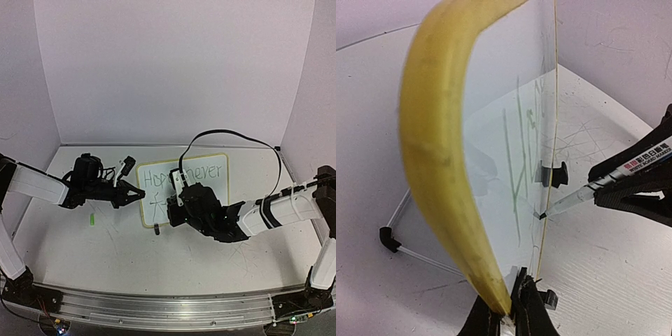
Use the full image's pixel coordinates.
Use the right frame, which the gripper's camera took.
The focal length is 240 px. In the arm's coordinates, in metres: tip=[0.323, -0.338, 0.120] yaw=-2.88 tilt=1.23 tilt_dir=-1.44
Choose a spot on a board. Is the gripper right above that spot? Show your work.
Board: at (442, 176)
Spot straight below the gripper: (463, 313)
Offset right in the picture ≈ -0.036 m
Offset up in the picture ≈ 0.006 m
Picture right, in the arm's axes = (cos(yaw), sin(yaw)) = (cos(-2.88), sin(-2.88)) = (-0.966, -0.259)
Picture up, in the arm's axes = (-sin(yaw), cos(yaw)) = (0.259, -0.966)
Move = offset right * picture right + offset up * picture up = -0.036 * (-0.966, -0.259) + 0.006 * (0.259, -0.966) = (0.036, 0.004) m
New position = tip + move = (0.323, -0.338) + (0.036, 0.004) = (0.359, -0.334) m
Distance to move = sqrt(0.036^2 + 0.004^2) = 0.036 m
Lined up (within 0.02 m)? 0.036 >= 0.02, so no
